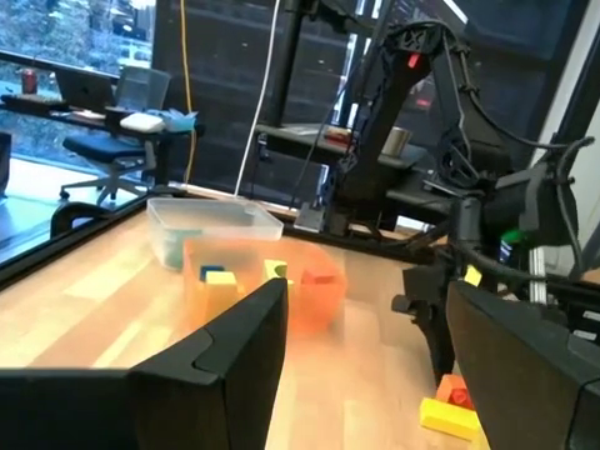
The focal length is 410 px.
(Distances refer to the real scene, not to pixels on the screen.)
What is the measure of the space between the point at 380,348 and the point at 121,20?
350.5cm

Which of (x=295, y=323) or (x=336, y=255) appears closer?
(x=295, y=323)

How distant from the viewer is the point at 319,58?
10.527 feet

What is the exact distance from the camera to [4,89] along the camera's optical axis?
7.451ft

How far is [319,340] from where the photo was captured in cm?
48.0

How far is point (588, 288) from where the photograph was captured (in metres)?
0.80

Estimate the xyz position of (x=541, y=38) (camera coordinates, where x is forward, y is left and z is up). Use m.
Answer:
(3.092, -1.916, 1.480)

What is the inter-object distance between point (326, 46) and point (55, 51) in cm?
212.3

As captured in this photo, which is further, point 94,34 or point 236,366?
point 94,34

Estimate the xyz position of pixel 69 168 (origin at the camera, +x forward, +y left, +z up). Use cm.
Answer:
(357.2, 197.5, 48.8)

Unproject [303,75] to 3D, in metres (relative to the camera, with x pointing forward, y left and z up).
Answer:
(3.253, -0.031, 1.195)

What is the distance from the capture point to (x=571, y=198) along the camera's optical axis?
35.7 cm

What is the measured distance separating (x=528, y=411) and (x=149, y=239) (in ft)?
2.15

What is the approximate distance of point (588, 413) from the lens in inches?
2.15

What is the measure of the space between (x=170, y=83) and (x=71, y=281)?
313.0 centimetres

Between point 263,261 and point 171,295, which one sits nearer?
point 171,295

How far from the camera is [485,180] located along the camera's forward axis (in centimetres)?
40.9

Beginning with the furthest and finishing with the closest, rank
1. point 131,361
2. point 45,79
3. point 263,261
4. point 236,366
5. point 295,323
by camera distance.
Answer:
point 45,79 → point 263,261 → point 295,323 → point 131,361 → point 236,366

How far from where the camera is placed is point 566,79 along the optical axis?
3.14 metres

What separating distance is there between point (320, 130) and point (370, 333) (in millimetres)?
876

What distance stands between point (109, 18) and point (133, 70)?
0.48 meters

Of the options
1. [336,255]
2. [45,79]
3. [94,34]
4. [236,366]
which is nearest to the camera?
[236,366]

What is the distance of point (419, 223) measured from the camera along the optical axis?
1083 mm
